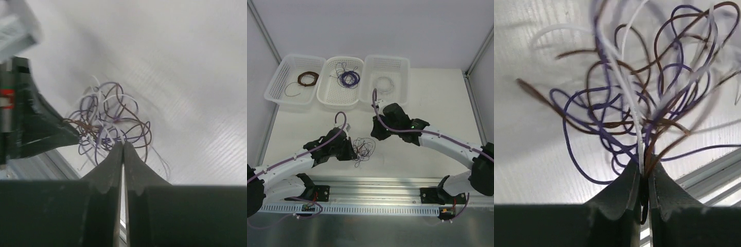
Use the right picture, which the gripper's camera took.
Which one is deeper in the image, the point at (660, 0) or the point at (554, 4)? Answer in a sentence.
Of the point at (554, 4) and the point at (660, 0), the one farther from the camera is the point at (660, 0).
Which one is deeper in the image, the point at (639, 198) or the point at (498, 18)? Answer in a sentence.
Of the point at (498, 18) and the point at (639, 198), the one farther from the camera is the point at (498, 18).
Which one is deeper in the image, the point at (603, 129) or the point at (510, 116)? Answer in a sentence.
Of the point at (510, 116) and the point at (603, 129), the one farther from the camera is the point at (603, 129).
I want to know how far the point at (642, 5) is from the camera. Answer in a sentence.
The point at (642, 5) appears at a camera distance of 6.7 inches.
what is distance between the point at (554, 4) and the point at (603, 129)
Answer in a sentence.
Going straight from the point at (554, 4) to the point at (603, 129) covers 3.3 inches.
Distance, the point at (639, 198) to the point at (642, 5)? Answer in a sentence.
Between the point at (639, 198) and the point at (642, 5), the distance is 5.2 inches.
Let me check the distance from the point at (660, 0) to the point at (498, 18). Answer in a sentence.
From the point at (660, 0) to the point at (498, 18) it is 4.1 inches.
